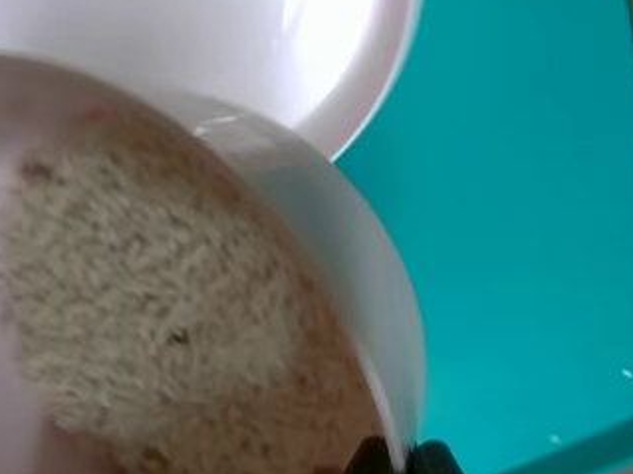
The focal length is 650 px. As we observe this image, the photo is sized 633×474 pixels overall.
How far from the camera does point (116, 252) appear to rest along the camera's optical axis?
136 mm

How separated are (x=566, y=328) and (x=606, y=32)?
0.429 ft

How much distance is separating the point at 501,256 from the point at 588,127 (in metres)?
0.066

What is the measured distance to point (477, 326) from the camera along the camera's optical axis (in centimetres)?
28.1

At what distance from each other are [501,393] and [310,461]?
18.9 centimetres

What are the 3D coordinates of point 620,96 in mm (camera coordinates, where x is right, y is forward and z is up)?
(126, 254, 59)

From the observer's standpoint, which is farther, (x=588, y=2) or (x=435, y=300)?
(x=435, y=300)

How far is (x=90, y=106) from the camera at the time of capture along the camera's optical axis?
0.131 meters

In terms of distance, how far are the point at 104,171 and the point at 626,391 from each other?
10.64 inches

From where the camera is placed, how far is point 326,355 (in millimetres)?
122

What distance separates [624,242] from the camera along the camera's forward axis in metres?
0.274

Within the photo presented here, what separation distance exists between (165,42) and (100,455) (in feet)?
0.468

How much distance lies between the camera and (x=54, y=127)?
134mm

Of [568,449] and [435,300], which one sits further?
[568,449]

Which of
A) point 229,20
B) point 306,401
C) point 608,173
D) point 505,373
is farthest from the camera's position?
point 505,373

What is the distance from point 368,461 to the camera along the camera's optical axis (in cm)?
8.3

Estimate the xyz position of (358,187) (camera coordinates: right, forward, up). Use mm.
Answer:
(18, 258, 20)

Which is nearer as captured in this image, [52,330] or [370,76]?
[52,330]

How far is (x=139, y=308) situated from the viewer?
137 mm

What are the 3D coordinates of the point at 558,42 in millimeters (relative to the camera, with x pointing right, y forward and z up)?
(97, 246, 78)

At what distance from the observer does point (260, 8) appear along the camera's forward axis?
0.231 metres

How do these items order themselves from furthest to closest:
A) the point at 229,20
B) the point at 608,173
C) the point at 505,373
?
the point at 505,373
the point at 608,173
the point at 229,20
